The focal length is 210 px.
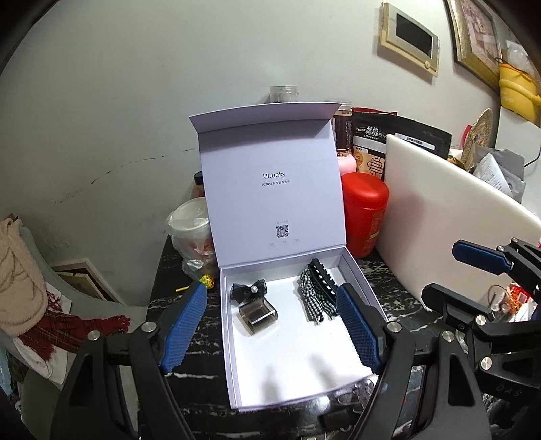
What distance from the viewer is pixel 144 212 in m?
0.508

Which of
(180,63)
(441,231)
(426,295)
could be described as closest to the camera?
(426,295)

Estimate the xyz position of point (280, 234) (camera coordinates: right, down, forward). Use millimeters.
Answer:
(18, 9, 334)

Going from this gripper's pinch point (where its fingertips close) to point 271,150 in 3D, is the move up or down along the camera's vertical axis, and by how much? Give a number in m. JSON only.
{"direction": "up", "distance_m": 0.158}

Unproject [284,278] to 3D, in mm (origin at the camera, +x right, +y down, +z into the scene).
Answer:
(27, 90, 373)

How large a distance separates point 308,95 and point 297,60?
91 millimetres

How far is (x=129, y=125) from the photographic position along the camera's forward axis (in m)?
0.365

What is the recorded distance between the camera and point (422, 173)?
0.789ft

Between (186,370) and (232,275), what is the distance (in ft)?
0.594

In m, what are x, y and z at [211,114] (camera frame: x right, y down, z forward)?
(-0.081, -0.157, 0.247)

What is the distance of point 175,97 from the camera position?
1.164ft

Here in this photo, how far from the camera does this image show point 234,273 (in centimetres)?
34.3

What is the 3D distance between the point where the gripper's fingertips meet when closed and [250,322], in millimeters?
179

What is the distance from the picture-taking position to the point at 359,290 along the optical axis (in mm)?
309

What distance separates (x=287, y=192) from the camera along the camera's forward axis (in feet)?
1.064

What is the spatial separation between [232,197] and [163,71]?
13.35 inches

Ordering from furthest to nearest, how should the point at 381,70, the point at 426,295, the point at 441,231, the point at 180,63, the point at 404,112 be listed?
1. the point at 404,112
2. the point at 381,70
3. the point at 180,63
4. the point at 441,231
5. the point at 426,295

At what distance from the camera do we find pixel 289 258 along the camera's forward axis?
1.131ft

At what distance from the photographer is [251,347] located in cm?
27.7

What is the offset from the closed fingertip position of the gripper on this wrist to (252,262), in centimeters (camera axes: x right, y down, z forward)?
(-2.8, 2.1, 20.8)

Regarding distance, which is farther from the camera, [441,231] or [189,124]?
[189,124]

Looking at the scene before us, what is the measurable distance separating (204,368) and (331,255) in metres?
0.288

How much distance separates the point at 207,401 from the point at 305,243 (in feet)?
0.974

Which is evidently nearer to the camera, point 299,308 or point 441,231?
point 441,231

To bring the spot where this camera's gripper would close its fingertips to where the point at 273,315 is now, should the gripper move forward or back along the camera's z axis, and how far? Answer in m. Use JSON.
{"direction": "forward", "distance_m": 0.160}

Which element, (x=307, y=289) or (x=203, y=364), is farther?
(x=307, y=289)

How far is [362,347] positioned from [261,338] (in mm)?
250
